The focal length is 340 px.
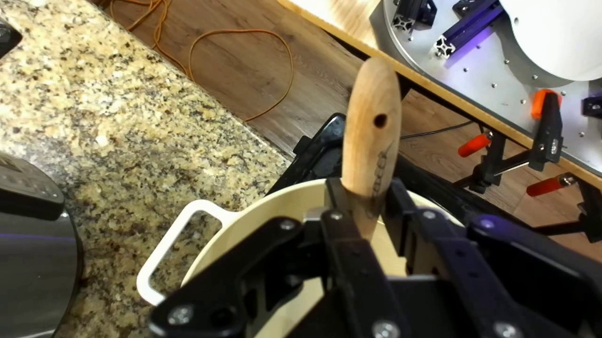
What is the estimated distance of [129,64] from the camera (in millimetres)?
458

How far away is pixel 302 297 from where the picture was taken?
0.336 metres

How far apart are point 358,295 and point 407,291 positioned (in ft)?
0.066

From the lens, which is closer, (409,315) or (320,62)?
(409,315)

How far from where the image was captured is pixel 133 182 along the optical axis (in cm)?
41.9

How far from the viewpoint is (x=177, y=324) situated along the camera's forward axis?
0.258 ft

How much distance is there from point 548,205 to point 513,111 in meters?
1.170

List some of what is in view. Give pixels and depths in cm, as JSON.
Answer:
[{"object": "wooden spatula", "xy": [371, 127], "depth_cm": 13.7}, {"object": "steel cooker", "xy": [38, 263], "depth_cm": 31.1}]

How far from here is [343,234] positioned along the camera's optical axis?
0.116 m

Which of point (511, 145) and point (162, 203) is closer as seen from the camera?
point (162, 203)

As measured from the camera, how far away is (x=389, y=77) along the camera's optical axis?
0.440ft

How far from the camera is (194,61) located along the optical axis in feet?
4.624

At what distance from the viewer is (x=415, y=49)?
1.445ft

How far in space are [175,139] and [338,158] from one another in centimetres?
20.9

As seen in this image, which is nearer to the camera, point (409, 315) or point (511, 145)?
point (409, 315)

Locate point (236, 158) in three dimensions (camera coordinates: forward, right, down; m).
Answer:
(0.435, -0.084, -0.014)

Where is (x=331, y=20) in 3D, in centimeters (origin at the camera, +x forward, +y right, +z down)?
(45.6, 3.7, -19.8)

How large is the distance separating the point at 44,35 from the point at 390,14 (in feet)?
1.511
